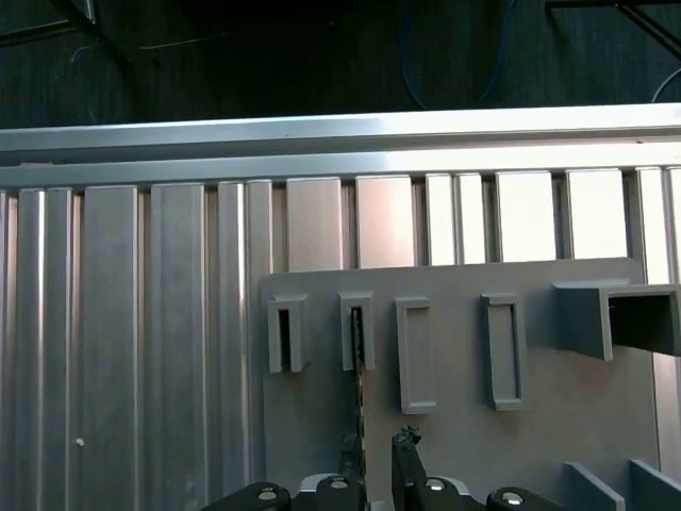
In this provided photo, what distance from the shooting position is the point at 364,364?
21.0 cm

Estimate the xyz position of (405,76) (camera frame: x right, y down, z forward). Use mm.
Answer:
(165, -457, 1038)

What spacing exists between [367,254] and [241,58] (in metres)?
0.99

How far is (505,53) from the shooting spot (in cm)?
104.0

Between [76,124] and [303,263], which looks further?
[76,124]

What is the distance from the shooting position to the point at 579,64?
3.404 ft

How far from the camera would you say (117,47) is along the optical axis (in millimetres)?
1060

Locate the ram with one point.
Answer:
[359,367]

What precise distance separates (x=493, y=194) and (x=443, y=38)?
0.97 meters

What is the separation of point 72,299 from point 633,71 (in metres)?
1.29

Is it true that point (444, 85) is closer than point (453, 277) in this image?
No

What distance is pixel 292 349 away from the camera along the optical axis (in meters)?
0.21

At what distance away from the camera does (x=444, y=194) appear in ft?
0.78

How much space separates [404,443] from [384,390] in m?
0.07

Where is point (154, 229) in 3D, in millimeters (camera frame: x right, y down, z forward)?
(-105, -18, 240)

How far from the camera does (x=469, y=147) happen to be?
9.51 inches

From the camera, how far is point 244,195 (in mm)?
240
